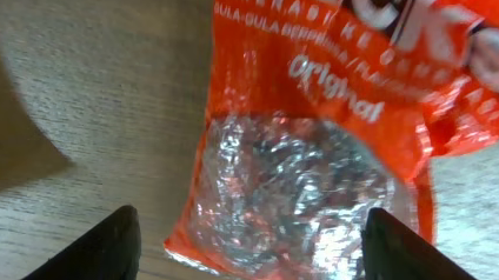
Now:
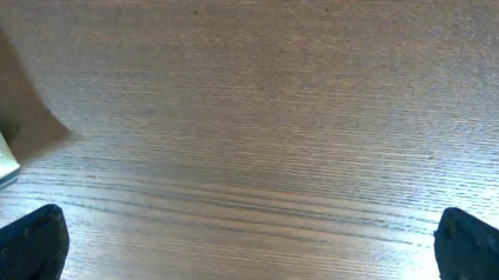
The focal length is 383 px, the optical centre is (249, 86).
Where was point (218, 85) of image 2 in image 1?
hidden
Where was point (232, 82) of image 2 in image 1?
hidden
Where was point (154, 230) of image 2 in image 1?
out of view
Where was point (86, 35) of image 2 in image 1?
[122, 18]
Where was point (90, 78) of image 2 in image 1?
[120, 90]
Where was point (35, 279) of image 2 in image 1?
on the gripper
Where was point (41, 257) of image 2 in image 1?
on the gripper
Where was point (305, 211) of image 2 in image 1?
out of view
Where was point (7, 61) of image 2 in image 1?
out of view
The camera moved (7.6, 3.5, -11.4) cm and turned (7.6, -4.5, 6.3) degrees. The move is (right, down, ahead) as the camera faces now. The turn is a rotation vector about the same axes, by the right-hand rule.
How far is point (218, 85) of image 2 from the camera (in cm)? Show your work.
Same point in image 1: hidden, so can't triangulate
Depth ~ 26.2 cm
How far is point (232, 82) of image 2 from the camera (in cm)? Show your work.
Same point in image 1: hidden, so can't triangulate
Depth ~ 26.0 cm
